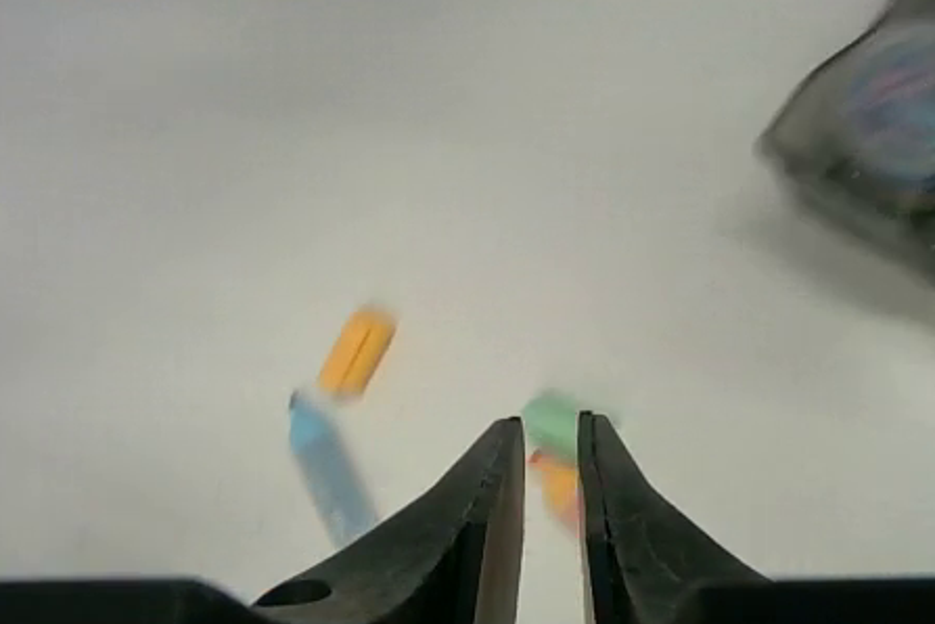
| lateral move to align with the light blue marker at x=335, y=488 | 11.4cm left |
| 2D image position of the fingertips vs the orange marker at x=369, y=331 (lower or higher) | lower |
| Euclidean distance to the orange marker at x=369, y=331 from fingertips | 28.6cm |
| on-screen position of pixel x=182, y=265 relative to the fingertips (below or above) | above |
